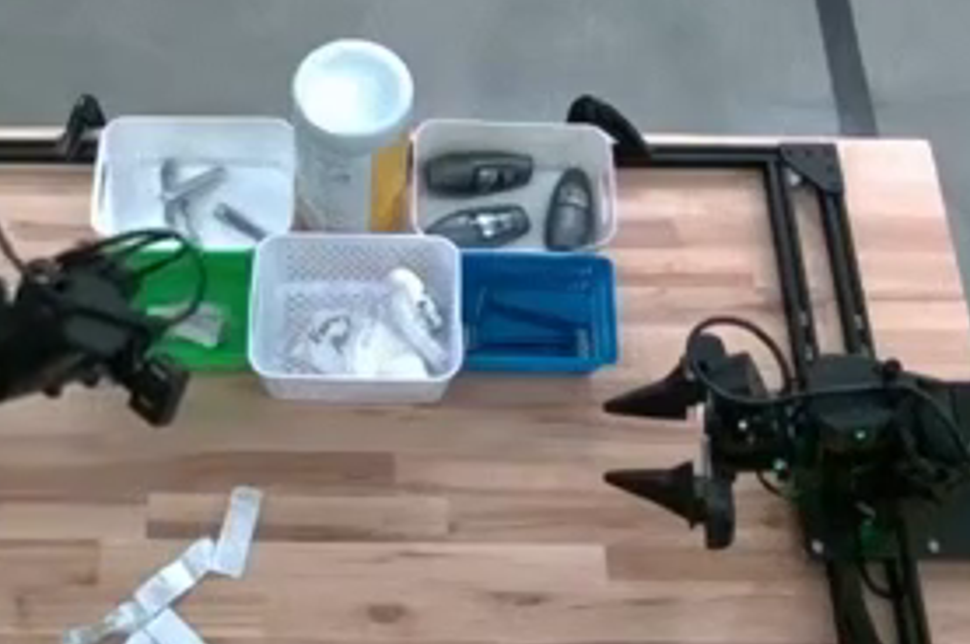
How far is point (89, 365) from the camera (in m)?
0.88
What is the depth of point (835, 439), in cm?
83.4
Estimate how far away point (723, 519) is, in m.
0.85
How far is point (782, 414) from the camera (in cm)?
88.8
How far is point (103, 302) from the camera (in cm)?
80.1
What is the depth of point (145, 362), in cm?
88.1
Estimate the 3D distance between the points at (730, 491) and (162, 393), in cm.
44.5
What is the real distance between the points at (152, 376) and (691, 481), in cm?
42.8
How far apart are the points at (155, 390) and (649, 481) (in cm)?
40.2
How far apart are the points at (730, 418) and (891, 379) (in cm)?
11.5
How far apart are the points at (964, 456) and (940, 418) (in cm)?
3.3
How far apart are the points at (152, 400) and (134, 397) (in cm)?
1.8
